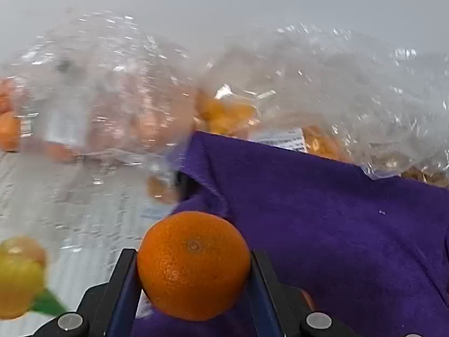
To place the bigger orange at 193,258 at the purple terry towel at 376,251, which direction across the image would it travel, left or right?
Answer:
right
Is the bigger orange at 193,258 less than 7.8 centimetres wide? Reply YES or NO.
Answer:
YES
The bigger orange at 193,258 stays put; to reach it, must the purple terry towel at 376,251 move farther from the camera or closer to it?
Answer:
closer
